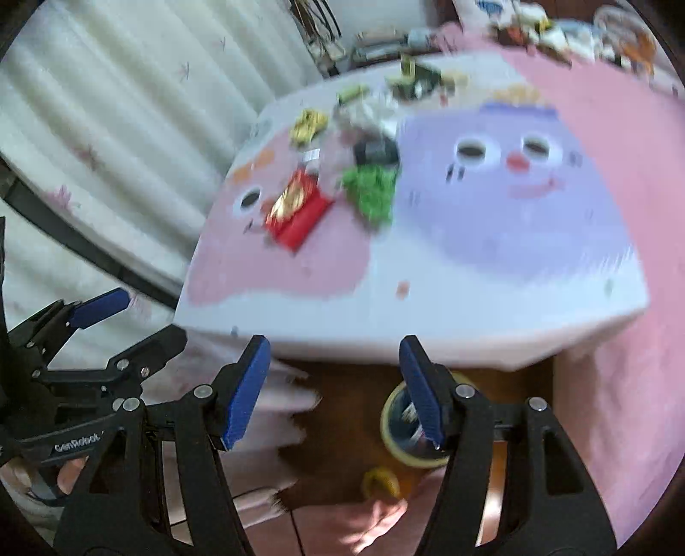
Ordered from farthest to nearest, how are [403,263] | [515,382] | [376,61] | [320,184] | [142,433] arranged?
[376,61]
[515,382]
[320,184]
[403,263]
[142,433]

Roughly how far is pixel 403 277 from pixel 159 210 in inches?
19.62

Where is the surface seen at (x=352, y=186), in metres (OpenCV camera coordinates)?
(0.019, -0.122, 0.342)

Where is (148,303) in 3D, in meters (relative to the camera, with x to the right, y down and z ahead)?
(-0.394, 0.055, 0.442)

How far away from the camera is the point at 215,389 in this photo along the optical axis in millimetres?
79

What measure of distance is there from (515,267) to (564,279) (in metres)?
0.062

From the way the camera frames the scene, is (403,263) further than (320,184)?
No

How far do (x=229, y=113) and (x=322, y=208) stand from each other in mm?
544

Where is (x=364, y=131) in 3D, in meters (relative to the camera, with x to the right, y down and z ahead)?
(0.043, -0.243, 0.393)

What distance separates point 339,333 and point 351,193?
0.189m

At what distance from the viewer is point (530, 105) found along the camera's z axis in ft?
1.025

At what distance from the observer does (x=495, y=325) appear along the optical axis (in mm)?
223

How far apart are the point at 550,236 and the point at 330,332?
0.278 meters

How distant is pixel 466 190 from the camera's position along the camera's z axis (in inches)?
11.51

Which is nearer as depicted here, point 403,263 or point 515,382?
point 403,263

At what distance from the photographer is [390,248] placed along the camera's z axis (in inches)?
11.77

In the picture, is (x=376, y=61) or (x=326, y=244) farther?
(x=376, y=61)

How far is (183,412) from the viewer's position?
64mm

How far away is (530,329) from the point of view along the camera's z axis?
0.210m

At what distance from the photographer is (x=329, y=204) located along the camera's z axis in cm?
36.3

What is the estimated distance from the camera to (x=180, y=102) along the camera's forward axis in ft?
1.502

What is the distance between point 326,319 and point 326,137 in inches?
14.08

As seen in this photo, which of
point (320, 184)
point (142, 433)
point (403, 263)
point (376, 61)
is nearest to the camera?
point (142, 433)
